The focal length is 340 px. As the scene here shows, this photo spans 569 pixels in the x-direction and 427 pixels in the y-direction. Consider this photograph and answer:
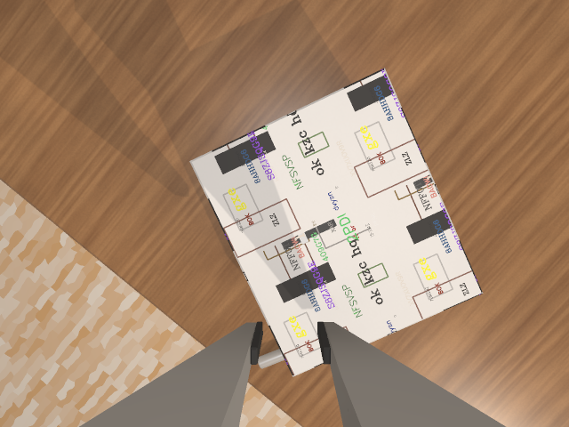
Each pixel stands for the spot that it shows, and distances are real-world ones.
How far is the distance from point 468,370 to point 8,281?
1.209 metres

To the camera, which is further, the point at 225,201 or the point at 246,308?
the point at 246,308

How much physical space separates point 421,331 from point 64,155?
208 millimetres

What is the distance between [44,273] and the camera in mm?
974

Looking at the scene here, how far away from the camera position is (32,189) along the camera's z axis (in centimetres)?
17.6

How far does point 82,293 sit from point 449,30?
3.602 feet

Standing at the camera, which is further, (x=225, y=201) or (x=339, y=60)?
(x=339, y=60)

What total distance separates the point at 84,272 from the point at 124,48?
976 millimetres

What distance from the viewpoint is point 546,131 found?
169 mm

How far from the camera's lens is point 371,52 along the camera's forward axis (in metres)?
0.168

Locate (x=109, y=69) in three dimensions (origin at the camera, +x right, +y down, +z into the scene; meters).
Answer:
(-0.089, -0.073, 0.171)

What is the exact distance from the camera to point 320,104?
128 millimetres

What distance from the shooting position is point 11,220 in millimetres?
965

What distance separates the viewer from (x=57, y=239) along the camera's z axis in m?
0.966

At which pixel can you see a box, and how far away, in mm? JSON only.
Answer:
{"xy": [337, 221], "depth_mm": 131}

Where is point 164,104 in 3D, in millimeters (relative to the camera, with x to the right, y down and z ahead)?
(-61, -56, 172)

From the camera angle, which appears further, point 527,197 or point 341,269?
point 527,197

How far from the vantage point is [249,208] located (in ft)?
0.430
